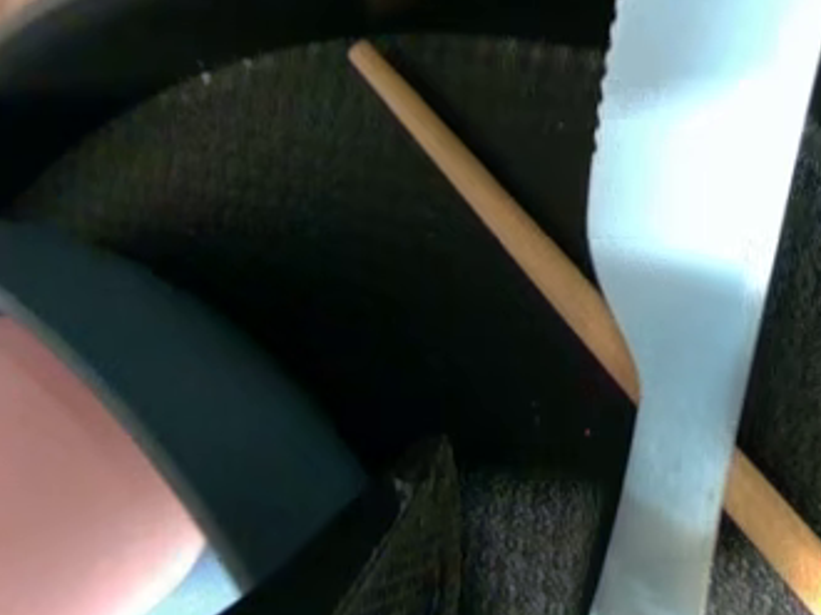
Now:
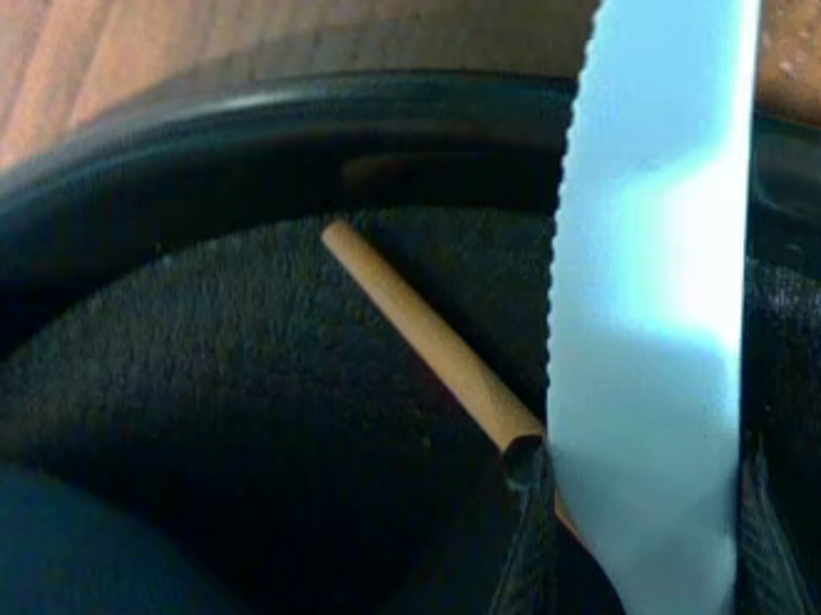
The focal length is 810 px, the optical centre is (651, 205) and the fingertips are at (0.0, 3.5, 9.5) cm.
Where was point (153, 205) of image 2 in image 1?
[190, 21]
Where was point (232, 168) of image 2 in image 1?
out of view
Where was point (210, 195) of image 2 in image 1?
[243, 12]
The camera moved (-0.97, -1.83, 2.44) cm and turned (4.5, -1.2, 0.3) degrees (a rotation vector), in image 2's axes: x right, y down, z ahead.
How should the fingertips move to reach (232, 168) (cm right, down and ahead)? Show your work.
Match in image 1: out of view, so can't triangulate
Depth ≈ 10.8 cm
Right of the camera = (x − centre x) × depth / focal length = (232 − 651) × 10.8 / 810 = -5.6 cm
Down from the camera = (y − centre y) × depth / focal length = (168 − 205) × 10.8 / 810 = -0.5 cm
Offset = (right, down, depth) − fingertips = (-5.6, -0.5, 10.8) − (0.0, 3.5, 9.5) = (-5.6, -4.0, 1.3) cm
Between the fingers? no
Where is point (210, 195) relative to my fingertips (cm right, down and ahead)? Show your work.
Match in image 1: (243, 12)
Lens distortion: small
Corrected for the turn = (243, 12) rotated by (-4.5, 1.2, -0.3) degrees = (269, 82)
Parallax in y = 82 − 195 = -113 px
Pixels from centre = 82 − 205 = -123 px
Depth = (focal length × move down − pixels from centre × move ahead) / parallax = (810 × (-1.83) − (-123) × 2.44) / (-113) = (-1482.3 − (-300.12)) / (-113) = -1182.18 / (-113) = 10.5 cm
Right of the camera = (x − centre x) × depth / focal length = (210 − 651) × 10.5 / 810 = -5.7 cm
Down from the camera = (y − centre y) × depth / focal length = (195 − 205) × 10.5 / 810 = -0.1 cm
Offset = (right, down, depth) − fingertips = (-5.7, -0.1, 10.5) − (0.0, 3.5, 9.5) = (-5.7, -3.6, 1.0) cm
Between the fingers? no
